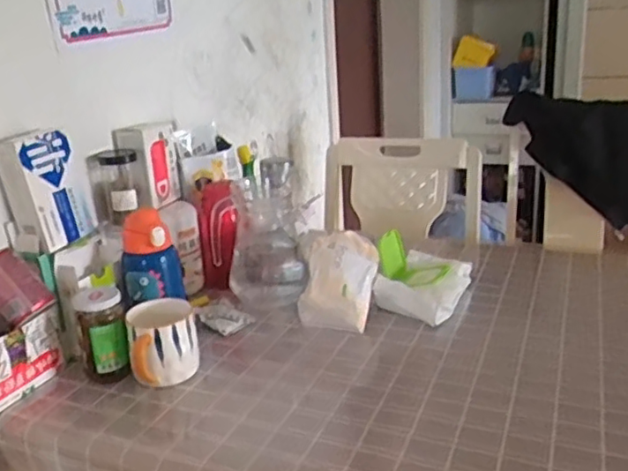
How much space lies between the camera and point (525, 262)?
1.216 m

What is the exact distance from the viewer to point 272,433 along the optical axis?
0.690 metres

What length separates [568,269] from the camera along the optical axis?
113.9cm

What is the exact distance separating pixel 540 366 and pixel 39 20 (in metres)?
0.834

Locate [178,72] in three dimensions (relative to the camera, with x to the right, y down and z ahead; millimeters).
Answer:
(-263, -316, 1200)

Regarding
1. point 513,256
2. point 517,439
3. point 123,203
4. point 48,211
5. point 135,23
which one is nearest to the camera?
point 517,439

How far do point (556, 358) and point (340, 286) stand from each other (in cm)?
30.1

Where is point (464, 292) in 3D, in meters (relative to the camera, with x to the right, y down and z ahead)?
(0.247, 0.094, 1.030)

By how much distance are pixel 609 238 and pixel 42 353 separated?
163.8cm

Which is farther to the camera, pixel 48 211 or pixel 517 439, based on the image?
pixel 48 211

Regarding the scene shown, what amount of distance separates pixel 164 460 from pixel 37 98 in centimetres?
53.0

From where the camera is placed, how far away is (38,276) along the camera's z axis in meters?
0.828

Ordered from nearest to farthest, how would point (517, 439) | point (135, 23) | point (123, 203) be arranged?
point (517, 439) → point (123, 203) → point (135, 23)

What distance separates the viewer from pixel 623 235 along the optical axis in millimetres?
1873

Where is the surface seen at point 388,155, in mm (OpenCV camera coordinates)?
(195, -209, 1633)

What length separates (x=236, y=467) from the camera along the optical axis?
0.641 meters

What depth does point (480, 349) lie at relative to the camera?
862 millimetres

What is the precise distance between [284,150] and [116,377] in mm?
947

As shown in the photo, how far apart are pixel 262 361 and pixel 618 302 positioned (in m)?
0.566

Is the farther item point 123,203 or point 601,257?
point 601,257

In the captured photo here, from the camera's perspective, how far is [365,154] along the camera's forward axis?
159.9 cm

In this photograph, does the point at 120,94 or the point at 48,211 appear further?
the point at 120,94

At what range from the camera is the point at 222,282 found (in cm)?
108.1
